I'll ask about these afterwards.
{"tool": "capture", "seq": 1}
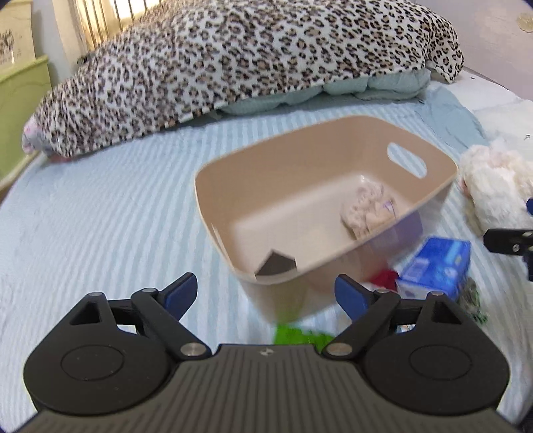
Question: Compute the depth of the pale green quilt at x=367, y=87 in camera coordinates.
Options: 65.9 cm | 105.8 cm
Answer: 65.9 cm

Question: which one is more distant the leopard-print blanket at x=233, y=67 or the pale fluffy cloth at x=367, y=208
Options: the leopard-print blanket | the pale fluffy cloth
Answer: the leopard-print blanket

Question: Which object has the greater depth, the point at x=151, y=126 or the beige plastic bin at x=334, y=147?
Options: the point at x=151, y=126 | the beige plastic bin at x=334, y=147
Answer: the point at x=151, y=126

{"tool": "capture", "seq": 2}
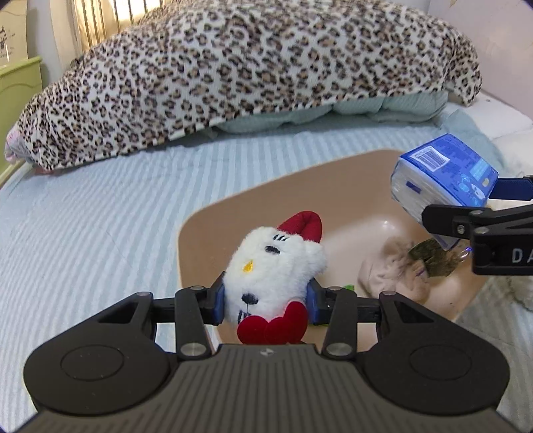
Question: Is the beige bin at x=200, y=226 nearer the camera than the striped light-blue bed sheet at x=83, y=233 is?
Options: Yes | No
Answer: Yes

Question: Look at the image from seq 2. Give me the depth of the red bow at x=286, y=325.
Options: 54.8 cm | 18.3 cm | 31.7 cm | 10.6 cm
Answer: 10.6 cm

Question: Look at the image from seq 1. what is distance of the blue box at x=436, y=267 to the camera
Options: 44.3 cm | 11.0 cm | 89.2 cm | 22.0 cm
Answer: 22.0 cm

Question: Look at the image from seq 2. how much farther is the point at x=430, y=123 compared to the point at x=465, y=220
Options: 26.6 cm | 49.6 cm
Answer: 49.6 cm

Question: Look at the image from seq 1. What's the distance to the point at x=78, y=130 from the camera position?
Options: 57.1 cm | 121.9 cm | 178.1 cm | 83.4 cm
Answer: 57.1 cm

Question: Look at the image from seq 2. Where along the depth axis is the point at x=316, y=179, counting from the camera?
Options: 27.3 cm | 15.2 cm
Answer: 27.3 cm

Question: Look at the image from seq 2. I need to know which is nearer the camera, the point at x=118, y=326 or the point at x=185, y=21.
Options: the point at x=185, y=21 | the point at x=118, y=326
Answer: the point at x=118, y=326

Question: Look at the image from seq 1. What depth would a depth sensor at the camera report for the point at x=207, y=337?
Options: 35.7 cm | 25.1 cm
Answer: 25.1 cm

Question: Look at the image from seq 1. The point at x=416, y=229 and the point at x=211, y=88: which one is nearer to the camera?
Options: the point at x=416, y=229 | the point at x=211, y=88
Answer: the point at x=416, y=229

